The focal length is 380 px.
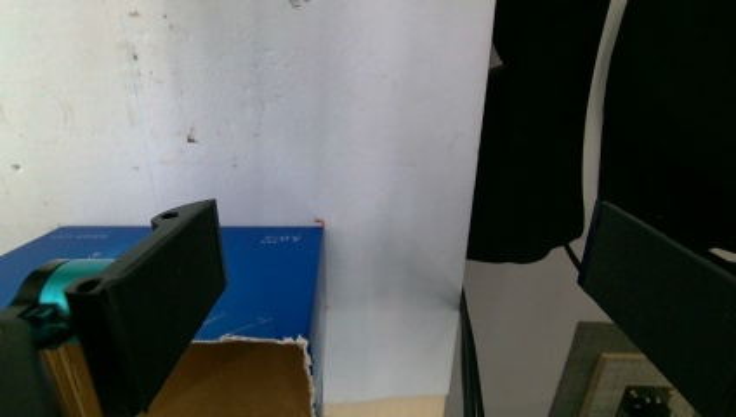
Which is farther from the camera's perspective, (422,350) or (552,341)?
(552,341)

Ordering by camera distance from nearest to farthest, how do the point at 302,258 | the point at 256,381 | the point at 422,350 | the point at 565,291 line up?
the point at 256,381, the point at 302,258, the point at 422,350, the point at 565,291

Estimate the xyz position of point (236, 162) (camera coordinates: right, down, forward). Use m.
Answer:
(-0.117, -0.041, 0.334)

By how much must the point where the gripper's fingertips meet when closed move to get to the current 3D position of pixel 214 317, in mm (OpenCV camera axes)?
(-102, 63, 113)

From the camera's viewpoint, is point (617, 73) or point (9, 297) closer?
point (9, 297)

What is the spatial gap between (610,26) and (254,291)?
38.5cm

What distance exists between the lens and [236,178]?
13.34 inches

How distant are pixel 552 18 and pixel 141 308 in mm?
422

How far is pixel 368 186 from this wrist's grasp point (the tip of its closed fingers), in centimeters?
24.0

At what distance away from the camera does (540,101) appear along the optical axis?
0.39m

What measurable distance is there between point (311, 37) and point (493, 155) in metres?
0.23

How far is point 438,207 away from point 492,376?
1088 millimetres

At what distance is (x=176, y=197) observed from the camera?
13.44 inches

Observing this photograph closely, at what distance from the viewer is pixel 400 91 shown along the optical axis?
32.4cm

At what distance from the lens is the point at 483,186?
42.7 cm

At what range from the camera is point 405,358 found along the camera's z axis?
0.42 metres

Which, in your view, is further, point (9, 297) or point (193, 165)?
point (193, 165)

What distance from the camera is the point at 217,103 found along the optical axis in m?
0.32

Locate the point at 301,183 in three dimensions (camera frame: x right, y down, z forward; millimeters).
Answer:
(-61, -23, 344)

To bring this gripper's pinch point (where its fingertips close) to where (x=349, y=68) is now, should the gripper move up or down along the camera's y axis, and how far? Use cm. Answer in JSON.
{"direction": "up", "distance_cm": 11.9}

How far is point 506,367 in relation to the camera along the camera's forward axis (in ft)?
4.03

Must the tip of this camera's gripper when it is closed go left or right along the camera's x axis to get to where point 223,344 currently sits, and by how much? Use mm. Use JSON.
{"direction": "left", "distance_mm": 93}

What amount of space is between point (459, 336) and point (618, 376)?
124.2cm

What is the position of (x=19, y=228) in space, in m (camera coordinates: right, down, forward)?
(-0.319, 0.018, 0.342)

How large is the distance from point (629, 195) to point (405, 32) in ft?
0.90

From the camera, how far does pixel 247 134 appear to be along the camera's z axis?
0.33m

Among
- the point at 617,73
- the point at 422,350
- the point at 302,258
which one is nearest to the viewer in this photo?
the point at 302,258
